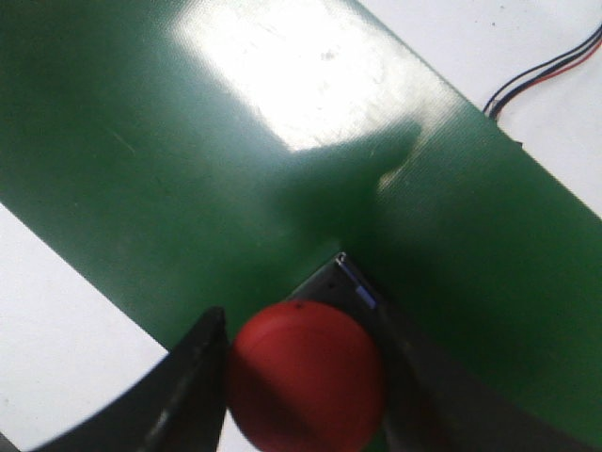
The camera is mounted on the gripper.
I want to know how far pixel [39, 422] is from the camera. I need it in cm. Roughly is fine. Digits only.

27

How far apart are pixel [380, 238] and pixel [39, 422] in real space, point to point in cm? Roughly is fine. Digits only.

23

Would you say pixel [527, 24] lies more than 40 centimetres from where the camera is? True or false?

false

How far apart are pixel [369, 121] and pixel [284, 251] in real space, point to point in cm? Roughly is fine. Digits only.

6

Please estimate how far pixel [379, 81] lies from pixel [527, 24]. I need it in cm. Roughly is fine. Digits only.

11

